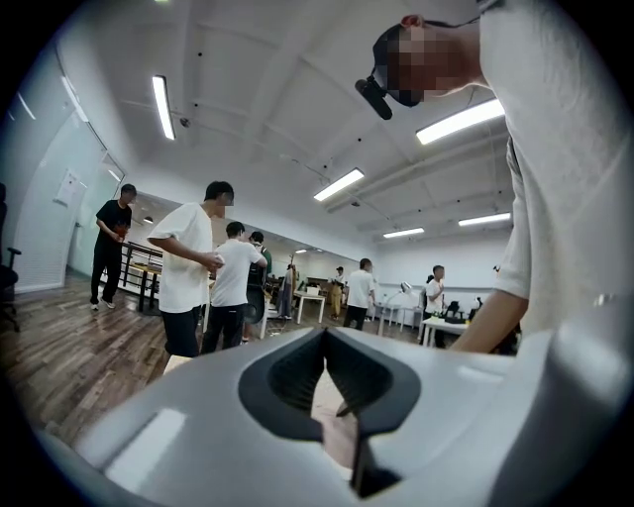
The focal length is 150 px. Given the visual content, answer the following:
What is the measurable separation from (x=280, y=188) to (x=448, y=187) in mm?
4004

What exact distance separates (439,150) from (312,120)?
2253 mm

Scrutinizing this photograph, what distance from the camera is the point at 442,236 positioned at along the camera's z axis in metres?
4.003

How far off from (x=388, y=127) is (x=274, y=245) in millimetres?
6105

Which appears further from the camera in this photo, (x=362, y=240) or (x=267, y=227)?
(x=362, y=240)

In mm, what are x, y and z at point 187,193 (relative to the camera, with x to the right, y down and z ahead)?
(-2875, -1286, 2504)

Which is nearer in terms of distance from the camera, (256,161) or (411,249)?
(256,161)

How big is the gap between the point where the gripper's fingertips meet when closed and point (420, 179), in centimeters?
334.8

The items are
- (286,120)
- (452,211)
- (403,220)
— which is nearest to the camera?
(286,120)

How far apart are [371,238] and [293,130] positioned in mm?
4433

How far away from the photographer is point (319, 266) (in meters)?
6.141

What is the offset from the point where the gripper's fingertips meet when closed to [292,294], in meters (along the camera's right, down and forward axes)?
(-0.623, 0.901, 3.173)

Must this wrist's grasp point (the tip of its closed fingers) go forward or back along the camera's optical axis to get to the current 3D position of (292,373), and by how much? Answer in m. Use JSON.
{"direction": "back", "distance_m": 0.052}

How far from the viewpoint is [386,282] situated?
5152 mm

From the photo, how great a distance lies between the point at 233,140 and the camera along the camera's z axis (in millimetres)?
2514

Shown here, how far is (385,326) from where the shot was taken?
4140 mm

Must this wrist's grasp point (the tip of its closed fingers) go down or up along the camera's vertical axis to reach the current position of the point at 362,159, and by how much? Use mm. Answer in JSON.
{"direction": "up", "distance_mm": 1910}

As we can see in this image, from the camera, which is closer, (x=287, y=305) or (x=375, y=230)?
(x=287, y=305)

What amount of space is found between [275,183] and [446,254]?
5.407 meters

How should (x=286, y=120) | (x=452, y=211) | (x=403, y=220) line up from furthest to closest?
(x=403, y=220) → (x=452, y=211) → (x=286, y=120)

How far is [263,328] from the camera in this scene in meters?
2.139

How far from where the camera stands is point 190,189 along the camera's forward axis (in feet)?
8.327

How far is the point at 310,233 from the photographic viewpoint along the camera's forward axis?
4137 millimetres

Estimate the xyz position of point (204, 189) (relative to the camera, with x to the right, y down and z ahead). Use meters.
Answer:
(-2.578, -1.410, 2.714)

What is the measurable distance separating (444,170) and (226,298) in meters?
3.649

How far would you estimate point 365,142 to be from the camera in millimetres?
2260

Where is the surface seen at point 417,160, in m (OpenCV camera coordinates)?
(1.827, -1.722, 2.252)
